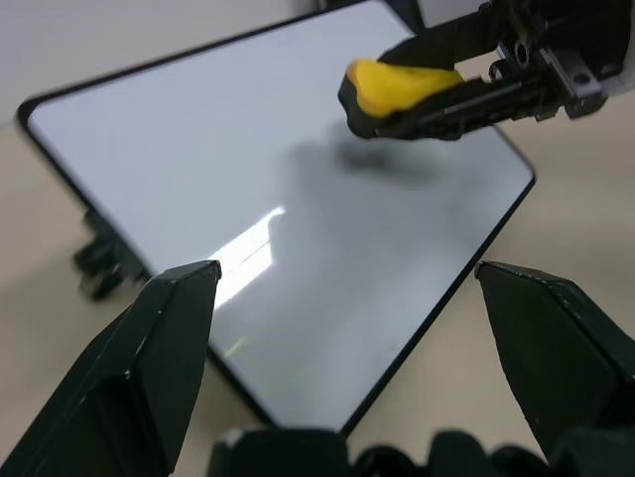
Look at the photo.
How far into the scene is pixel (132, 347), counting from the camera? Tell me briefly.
The camera sees pixel (132, 347) at a depth of 6.2 centimeters.
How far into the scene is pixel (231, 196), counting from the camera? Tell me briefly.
The camera sees pixel (231, 196) at a depth of 18.8 centimeters.
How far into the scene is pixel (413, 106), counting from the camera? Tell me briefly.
The camera sees pixel (413, 106) at a depth of 17.8 centimeters.
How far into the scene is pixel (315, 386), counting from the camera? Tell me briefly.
The camera sees pixel (315, 386) at a depth of 16.5 centimeters.
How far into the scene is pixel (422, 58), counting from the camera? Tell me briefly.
The camera sees pixel (422, 58) at a depth of 18.9 centimeters.
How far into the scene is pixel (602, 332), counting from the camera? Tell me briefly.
The camera sees pixel (602, 332) at a depth of 6.6 centimeters.
